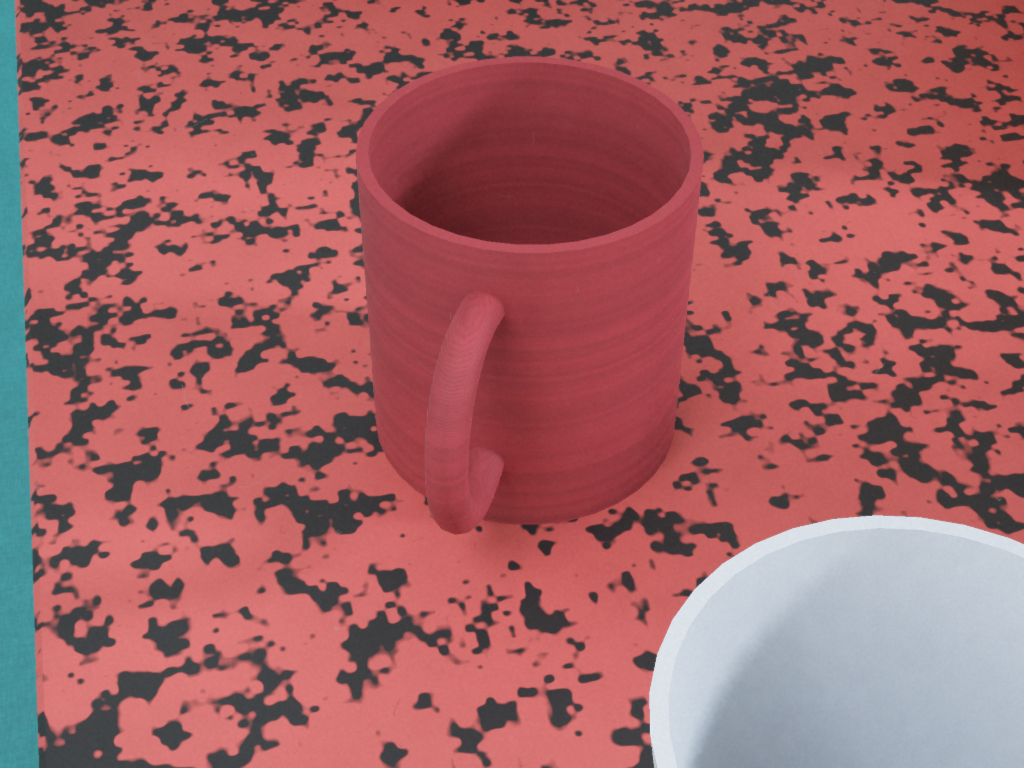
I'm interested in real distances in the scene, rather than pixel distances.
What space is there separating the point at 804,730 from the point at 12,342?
140.4 cm

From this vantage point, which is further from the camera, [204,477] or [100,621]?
[204,477]

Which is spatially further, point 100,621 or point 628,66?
point 628,66

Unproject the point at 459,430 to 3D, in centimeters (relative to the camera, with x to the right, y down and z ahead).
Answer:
(-1.1, 1.0, 33.2)

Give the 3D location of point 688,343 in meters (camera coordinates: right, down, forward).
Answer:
(0.052, -0.012, 0.451)

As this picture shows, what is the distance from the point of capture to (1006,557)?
0.872 ft

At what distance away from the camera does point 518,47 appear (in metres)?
0.576

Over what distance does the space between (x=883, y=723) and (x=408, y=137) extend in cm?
19.0

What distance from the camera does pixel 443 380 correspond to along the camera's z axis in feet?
1.086

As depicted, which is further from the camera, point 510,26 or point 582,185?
point 510,26

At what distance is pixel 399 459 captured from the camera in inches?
15.99

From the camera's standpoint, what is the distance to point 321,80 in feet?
1.830

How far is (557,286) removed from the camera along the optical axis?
34.5 centimetres

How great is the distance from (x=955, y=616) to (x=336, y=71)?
357mm

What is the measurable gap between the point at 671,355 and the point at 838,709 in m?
0.118

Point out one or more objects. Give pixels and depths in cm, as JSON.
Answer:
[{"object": "mug", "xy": [537, 306], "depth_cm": 34.8}]

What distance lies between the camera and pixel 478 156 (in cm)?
41.4

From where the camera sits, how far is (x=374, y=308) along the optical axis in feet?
1.251
